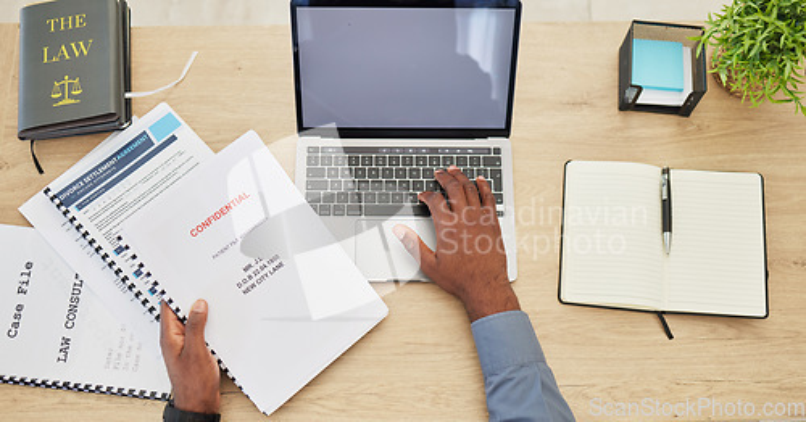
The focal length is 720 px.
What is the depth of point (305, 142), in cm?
99.2
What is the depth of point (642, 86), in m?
0.995
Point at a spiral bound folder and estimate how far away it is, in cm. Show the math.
Location: (126, 190)
Endpoints: (76, 269), (163, 103)
Size in pixels = √((163 − 76)² + (269 − 103)²) = 187 px
Physical size ≈ 25.4 cm
Distance = focal length × physical size / size in pixels = 720 × 25.4 / 187 = 97.8 cm
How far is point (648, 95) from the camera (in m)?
1.008
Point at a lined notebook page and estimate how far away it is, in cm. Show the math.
Location: (611, 235)
Endpoints: (610, 163), (614, 305)
Size in pixels = √((614 − 610)² + (305 − 163)²) = 142 px
Physical size ≈ 19.0 cm
Distance = focal length × physical size / size in pixels = 720 × 19.0 / 142 = 96.3 cm
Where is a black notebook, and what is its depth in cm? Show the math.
Location: (639, 247)
Endpoints: (563, 226), (764, 255)
Size in pixels = √((764 − 563)² + (255 − 226)²) = 203 px
Physical size ≈ 27.1 cm
Distance = focal length × physical size / size in pixels = 720 × 27.1 / 203 = 96.1 cm
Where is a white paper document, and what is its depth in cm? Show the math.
Location: (255, 271)
Endpoints: (184, 181), (326, 364)
Size in pixels = √((326 − 184)² + (364 − 181)²) = 232 px
Physical size ≈ 30.2 cm
Distance = focal length × physical size / size in pixels = 720 × 30.2 / 232 = 93.7 cm
